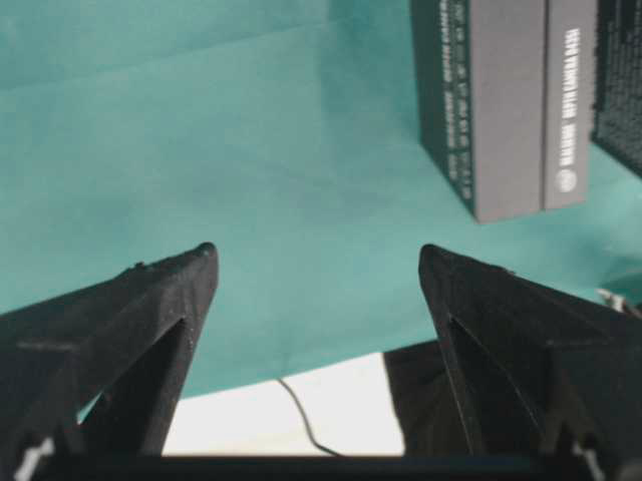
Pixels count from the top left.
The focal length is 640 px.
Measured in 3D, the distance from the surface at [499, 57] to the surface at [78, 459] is 22.0cm.
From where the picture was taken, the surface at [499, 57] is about 25.4cm away.
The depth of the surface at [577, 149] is 28.1cm.
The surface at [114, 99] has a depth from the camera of 31.7cm.
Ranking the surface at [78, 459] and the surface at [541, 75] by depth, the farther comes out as the surface at [541, 75].
